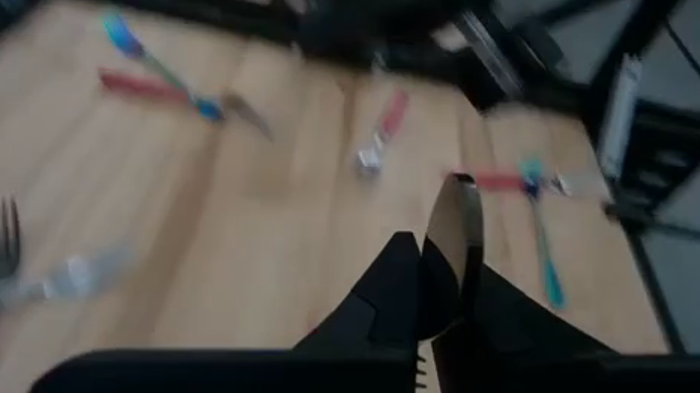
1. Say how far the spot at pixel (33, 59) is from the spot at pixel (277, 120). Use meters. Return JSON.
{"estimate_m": 0.265}
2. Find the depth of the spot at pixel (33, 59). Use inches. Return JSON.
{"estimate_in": 21.0}
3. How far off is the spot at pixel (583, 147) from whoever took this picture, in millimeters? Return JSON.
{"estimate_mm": 630}
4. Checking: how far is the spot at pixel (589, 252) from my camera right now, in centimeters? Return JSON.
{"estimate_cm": 50.6}
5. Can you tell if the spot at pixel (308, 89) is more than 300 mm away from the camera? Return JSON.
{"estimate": true}
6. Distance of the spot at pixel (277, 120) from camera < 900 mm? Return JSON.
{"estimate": true}
